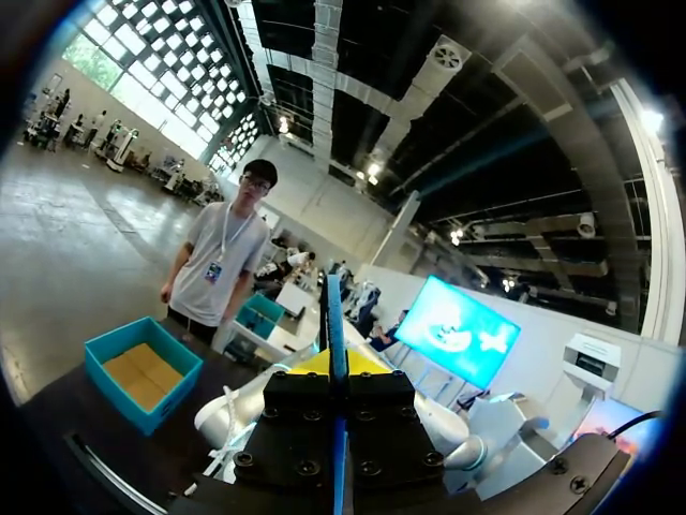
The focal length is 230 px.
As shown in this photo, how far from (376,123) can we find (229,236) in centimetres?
498.1

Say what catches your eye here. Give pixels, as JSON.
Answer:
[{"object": "thin blue insole", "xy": [334, 311]}]

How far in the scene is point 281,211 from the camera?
7.57 meters

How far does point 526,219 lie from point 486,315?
12.138 feet

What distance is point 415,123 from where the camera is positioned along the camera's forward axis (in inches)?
158.00

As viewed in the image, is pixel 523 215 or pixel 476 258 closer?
pixel 523 215

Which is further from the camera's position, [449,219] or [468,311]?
[449,219]

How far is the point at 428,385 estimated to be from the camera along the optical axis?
9.621 feet

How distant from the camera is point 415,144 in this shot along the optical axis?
4.63 meters

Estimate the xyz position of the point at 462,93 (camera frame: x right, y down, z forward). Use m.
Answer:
(2.001, -2.787, 2.561)

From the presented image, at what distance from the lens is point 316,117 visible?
17.064ft

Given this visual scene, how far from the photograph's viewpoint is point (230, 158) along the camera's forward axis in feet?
23.64

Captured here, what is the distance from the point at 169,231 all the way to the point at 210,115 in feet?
15.23

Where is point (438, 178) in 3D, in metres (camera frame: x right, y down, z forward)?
(2.330, -2.008, 4.802)

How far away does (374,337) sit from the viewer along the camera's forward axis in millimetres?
3552

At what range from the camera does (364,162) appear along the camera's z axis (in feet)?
21.98

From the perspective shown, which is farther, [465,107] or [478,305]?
[465,107]

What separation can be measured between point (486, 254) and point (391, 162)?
3.96 metres
